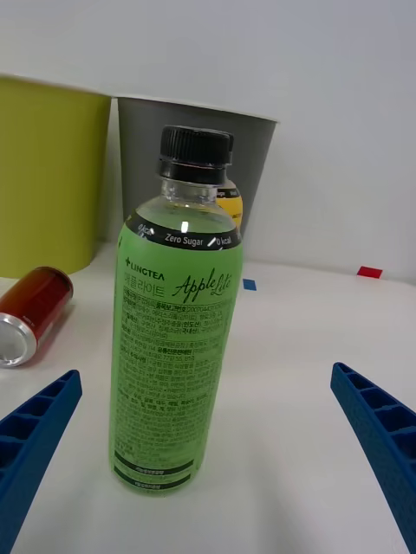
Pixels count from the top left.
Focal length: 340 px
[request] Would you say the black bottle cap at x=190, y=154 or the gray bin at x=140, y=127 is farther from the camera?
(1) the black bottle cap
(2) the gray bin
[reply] (2) the gray bin
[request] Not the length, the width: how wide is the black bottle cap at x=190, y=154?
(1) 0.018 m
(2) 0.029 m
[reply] (2) 0.029 m
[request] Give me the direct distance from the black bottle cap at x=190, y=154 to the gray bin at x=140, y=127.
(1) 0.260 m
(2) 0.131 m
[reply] (1) 0.260 m
